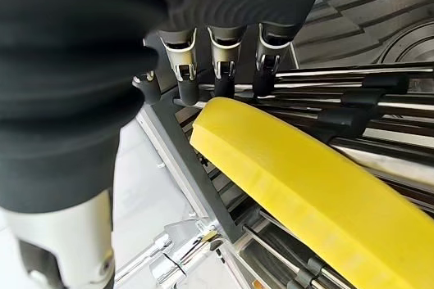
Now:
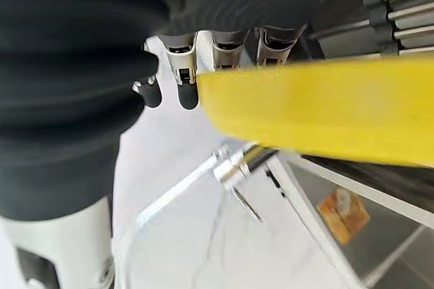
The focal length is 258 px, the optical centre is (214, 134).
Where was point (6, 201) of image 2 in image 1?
on the gripper
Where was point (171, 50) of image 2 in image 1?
on the gripper
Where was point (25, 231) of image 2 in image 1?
on the gripper
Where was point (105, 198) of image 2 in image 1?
on the gripper
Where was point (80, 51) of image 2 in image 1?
on the gripper
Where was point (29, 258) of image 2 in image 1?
on the gripper
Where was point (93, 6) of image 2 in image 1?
on the gripper
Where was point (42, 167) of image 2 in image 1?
on the gripper
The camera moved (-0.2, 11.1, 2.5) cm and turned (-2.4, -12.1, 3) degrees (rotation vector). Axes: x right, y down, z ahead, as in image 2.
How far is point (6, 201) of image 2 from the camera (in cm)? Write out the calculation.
Same point in image 1: it moves with the camera, so can't triangulate
Estimated depth ≈ 5.2 cm
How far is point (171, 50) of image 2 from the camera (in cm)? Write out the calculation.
Same point in image 1: it moves with the camera, so can't triangulate
Estimated depth ≈ 13.7 cm
